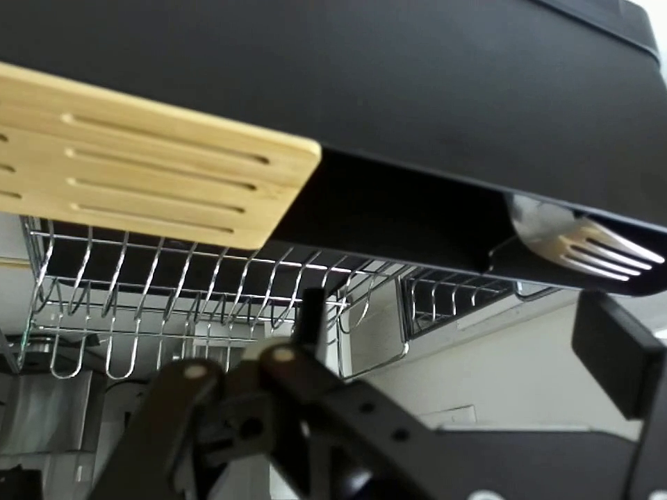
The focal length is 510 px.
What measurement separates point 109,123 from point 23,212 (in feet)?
0.174

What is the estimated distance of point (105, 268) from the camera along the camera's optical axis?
0.442 meters

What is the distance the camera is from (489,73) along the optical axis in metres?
0.173

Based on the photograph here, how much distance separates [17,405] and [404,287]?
89.0 cm

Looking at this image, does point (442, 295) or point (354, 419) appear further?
point (442, 295)

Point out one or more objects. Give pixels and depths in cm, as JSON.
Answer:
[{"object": "silvery fork", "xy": [583, 239], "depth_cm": 18.2}]

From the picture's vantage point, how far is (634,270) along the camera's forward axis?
204 mm

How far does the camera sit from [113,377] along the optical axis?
116.1 cm

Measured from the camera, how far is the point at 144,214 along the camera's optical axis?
0.151 metres

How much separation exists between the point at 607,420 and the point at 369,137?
0.500 meters

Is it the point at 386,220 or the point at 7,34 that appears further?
the point at 386,220

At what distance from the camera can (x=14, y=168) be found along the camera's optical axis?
0.425 ft

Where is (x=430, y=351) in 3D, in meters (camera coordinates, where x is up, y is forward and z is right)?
(-0.154, 0.764, 0.147)

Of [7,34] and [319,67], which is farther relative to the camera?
[319,67]

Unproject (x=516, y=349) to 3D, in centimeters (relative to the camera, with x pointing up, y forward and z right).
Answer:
(-12.2, 61.5, 22.4)

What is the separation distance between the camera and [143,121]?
0.380 feet

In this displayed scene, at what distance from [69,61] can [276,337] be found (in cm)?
55.2

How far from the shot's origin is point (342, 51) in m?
0.146
